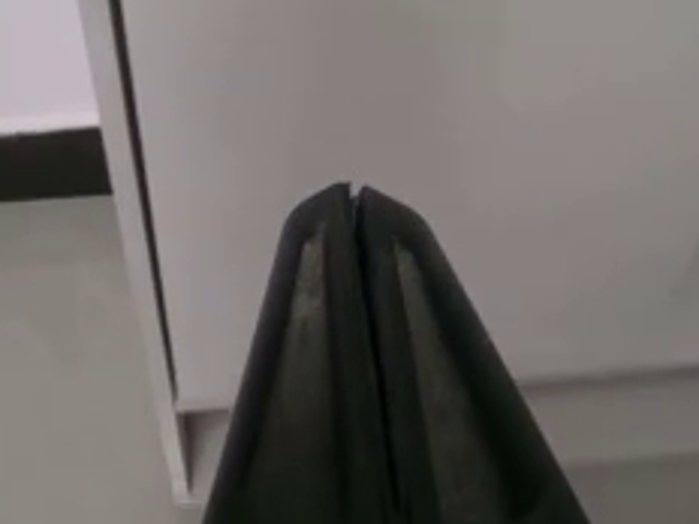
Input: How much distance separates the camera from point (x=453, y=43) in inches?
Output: about 12.7in
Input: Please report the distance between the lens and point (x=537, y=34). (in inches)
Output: about 12.9in
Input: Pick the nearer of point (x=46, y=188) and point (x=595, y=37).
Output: point (x=595, y=37)
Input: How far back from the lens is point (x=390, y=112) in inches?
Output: about 13.5in
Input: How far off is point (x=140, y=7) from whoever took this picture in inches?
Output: about 11.3in
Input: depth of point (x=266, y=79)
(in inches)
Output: about 12.6in
